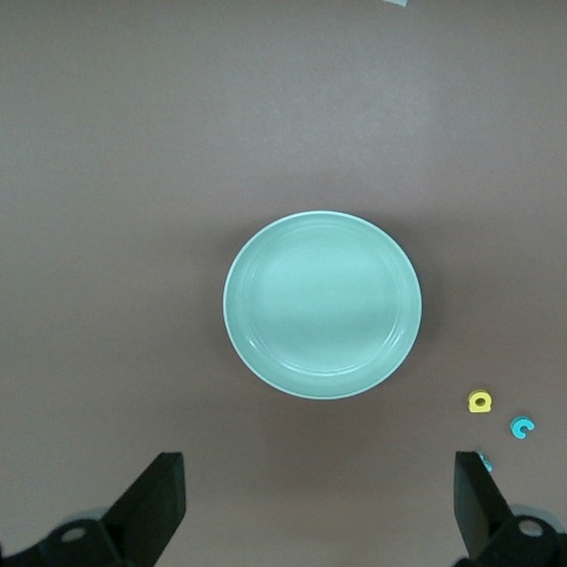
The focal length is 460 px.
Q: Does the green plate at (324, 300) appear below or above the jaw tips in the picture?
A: Above.
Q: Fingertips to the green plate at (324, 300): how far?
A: Approx. 321 mm.
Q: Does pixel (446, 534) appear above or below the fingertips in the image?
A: Below.
